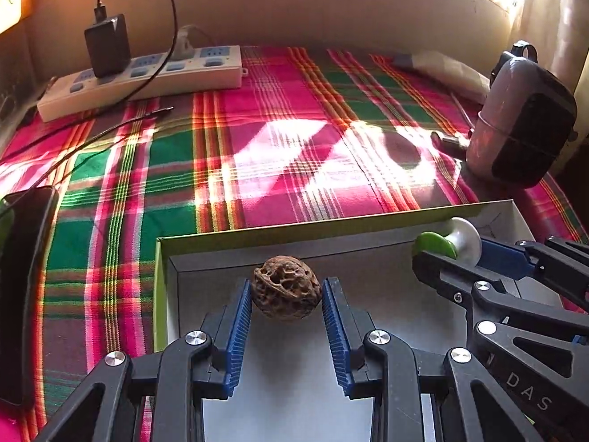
**Which of the white power strip seen at (213, 68) or the brown walnut seen at (285, 287) survives longer if the picture is cropped downward from its top?**
the brown walnut

**Is more or less of the spool seen at (460, 243) found on the photo's left half than on its right half?**
less

**Which would a lidar pulse from the camera bounce back from later: the spool seen at (460, 243) or the white power strip seen at (213, 68)?**
the white power strip

**If y increases upward from the bottom of the image, is the y of the spool seen at (460, 243) minus the y of the white power strip seen at (213, 68) negative or positive?**
negative

**Scanning sideways across the image, starting from which edge, left or right, would the spool seen at (460, 243) turn up later?**
left

**Would the brown walnut seen at (285, 287) take up more of the picture if it were relocated to the white power strip seen at (213, 68)'s position?**
no

